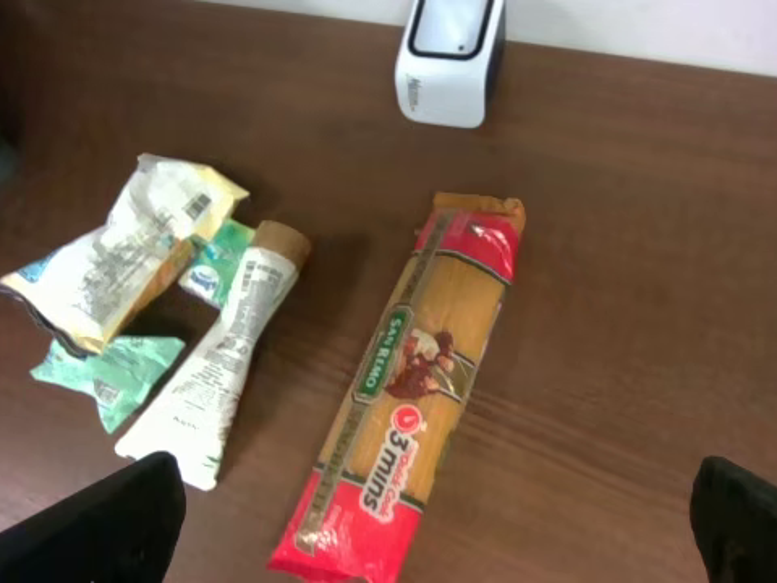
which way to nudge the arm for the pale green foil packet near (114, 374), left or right Relative to my fingers, the pale green foil packet near (114, 374) is on my left.
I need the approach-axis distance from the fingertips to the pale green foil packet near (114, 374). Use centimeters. Only counting the approach direction, the pale green foil packet near (114, 374) is forward of the fingertip plane by 26.7 cm.
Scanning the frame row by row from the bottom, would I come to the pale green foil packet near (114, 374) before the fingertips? No.
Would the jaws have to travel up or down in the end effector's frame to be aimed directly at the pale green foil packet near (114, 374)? In the gripper's own frame, the vertical direction toward the pale green foil packet near (114, 374) is down.
